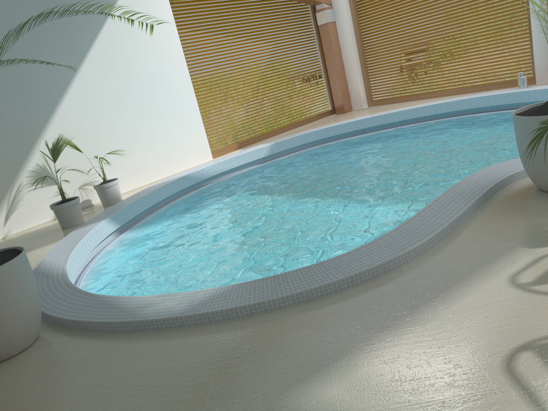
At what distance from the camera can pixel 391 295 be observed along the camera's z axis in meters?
2.81

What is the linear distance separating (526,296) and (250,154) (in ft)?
23.2

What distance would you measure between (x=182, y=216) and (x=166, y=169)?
2.28 meters

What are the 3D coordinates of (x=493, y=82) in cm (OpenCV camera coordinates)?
(455, -255, 984)

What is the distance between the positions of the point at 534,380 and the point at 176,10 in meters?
9.29

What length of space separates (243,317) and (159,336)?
55cm

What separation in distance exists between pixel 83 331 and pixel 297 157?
6.41 metres

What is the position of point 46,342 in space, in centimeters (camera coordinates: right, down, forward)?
(-159, 96, 333)

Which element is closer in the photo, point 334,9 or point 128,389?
point 128,389

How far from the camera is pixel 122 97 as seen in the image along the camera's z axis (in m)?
8.27

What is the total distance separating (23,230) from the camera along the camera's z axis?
727 cm

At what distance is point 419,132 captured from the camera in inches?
342

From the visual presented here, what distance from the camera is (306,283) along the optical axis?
3047mm

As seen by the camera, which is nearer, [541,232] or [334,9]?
[541,232]

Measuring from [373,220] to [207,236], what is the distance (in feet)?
6.60

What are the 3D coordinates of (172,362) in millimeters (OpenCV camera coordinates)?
(-576, 888, 2684)

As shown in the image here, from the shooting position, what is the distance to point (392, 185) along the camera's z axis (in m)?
5.86

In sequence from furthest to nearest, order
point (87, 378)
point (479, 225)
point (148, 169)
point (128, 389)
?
point (148, 169), point (479, 225), point (87, 378), point (128, 389)

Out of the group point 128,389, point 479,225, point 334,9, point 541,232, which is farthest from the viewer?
point 334,9

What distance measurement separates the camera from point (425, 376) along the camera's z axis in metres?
2.08

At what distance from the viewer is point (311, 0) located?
35.9ft

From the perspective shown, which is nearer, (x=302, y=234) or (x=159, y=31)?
(x=302, y=234)

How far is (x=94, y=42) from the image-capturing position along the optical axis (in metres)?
7.90
